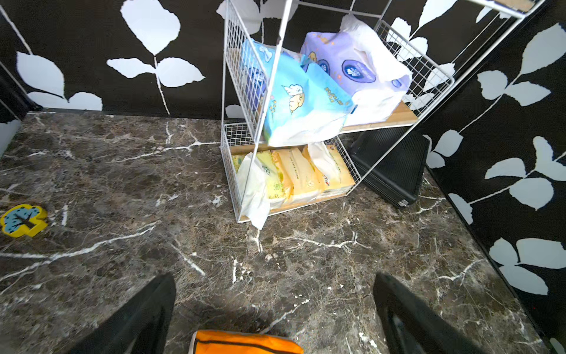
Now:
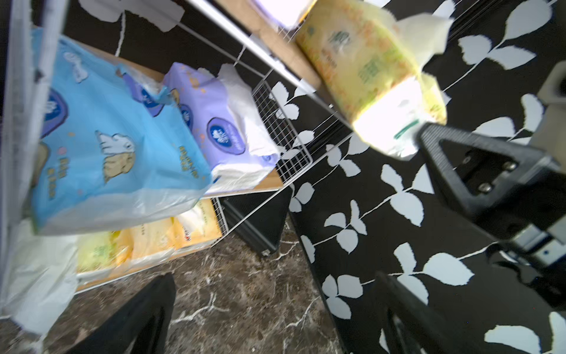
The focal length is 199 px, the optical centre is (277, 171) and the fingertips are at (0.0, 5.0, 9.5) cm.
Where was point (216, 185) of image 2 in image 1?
[354, 115]
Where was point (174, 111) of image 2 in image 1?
[316, 66]
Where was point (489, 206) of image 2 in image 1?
out of view
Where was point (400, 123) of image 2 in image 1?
out of view
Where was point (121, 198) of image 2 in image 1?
[302, 119]
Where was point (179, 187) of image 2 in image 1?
[332, 110]
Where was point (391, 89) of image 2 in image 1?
out of view
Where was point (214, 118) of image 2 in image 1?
[345, 60]
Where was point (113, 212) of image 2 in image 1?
[300, 127]
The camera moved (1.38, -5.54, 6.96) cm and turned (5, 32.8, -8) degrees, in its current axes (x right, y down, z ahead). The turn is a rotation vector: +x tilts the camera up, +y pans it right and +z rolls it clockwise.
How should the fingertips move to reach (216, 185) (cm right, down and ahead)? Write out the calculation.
In image 1: (354, 115)
Lens distortion: small, but non-square pixels can throw off triangulation
Estimated depth ≈ 21.8 cm
Right of the camera = (x − centre x) × depth / focal length = (216 − 277) × 21.8 / 199 = -6.7 cm
Down from the camera = (y − centre y) × depth / focal length = (185 − 171) × 21.8 / 199 = 1.5 cm
From the fingertips = (right, down, depth) − fingertips = (-6.7, 1.5, 21.8) − (0.0, 5.0, 9.5) = (-6.7, -3.5, 12.3) cm
Between the fingers? no
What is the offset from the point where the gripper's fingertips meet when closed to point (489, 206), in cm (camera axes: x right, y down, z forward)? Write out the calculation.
In image 1: out of view, so can't triangulate
Estimated depth ≈ 15.5 cm
Right of the camera ≈ 16.6 cm
Down from the camera ≈ 2.5 cm
From the fingertips = (right, down, depth) − fingertips = (16.6, 2.5, 15.5) − (0.0, 5.0, 9.5) = (16.6, -2.5, 6.0) cm
Between the fingers? no
